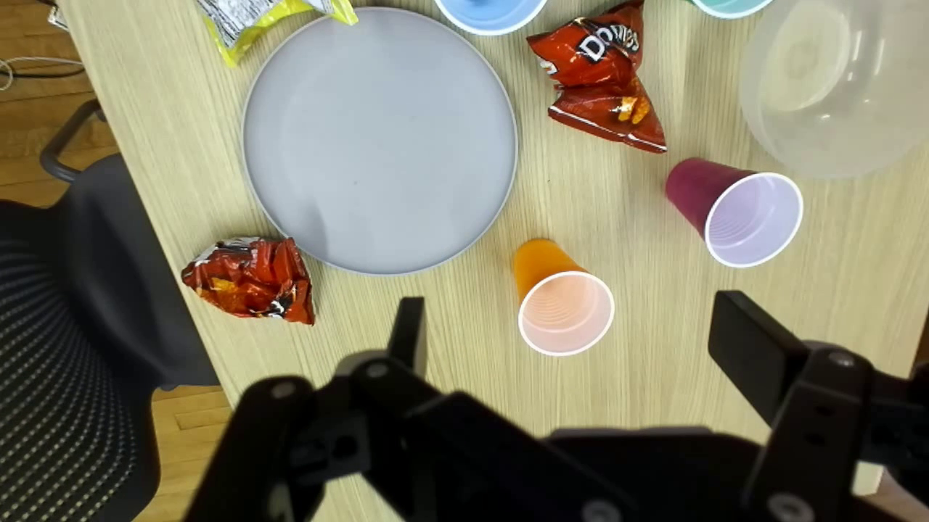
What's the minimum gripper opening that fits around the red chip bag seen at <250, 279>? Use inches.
3.1 in
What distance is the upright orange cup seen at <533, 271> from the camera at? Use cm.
52.2 cm
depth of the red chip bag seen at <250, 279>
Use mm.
514 mm
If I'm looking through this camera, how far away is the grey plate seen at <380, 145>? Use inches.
20.8 in
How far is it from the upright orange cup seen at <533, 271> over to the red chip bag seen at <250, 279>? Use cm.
27.4 cm
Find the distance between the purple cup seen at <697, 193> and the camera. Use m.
0.510 m
